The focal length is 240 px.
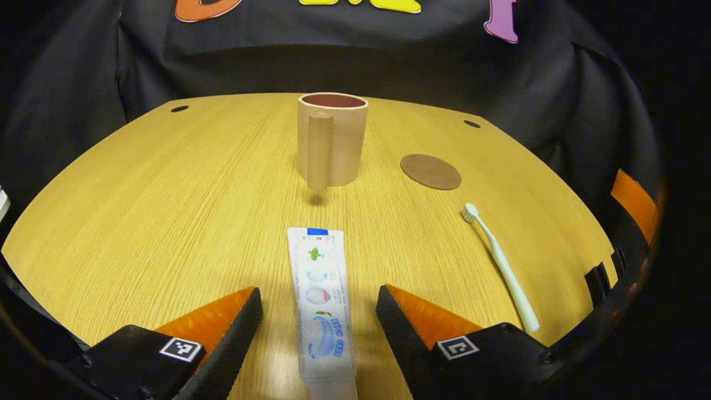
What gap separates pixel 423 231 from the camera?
21.4 cm

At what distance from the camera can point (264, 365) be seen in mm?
101

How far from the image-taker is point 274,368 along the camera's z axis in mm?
101

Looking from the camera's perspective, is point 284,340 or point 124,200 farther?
point 124,200

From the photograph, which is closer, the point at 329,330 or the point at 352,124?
the point at 329,330

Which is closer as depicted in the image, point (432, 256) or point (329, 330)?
point (329, 330)

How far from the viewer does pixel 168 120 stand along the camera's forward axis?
370 millimetres

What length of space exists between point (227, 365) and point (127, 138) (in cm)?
52.4

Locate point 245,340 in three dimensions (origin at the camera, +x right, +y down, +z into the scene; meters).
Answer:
(-0.054, 0.086, 0.093)

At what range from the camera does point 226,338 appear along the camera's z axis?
0.075 m

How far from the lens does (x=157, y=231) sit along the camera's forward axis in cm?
15.7

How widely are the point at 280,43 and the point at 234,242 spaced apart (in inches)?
24.18

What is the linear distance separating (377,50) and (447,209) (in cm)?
54.9

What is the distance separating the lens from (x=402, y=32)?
47.9cm

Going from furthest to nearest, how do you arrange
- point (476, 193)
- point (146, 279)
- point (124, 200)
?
point (476, 193) > point (124, 200) > point (146, 279)

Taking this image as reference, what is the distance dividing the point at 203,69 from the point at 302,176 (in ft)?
1.988

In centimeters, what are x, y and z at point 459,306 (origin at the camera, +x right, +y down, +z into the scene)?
(8.4, 9.3, 15.3)

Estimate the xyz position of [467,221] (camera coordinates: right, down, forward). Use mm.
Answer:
(124, 26, 236)

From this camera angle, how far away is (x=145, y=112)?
512 mm

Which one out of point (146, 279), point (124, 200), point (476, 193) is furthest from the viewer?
point (476, 193)

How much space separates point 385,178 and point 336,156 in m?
0.078

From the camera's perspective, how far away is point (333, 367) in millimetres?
107

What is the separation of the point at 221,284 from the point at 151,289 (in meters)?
0.063
